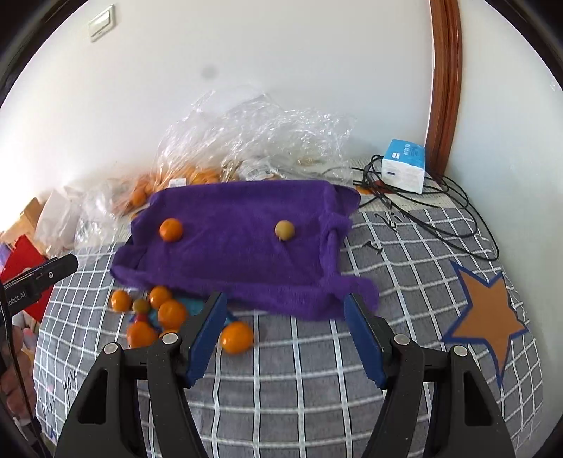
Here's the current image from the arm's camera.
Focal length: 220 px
[INFO] true distance point (236, 363) to point (430, 307) (centimetres): 23.0
[INFO] true distance point (172, 135) to point (168, 157) (centimetres): 5.6
[INFO] proximity winner point (168, 157) vs point (430, 307): point (430, 307)
[INFO] farthest of point (418, 272) and point (321, 337): point (418, 272)
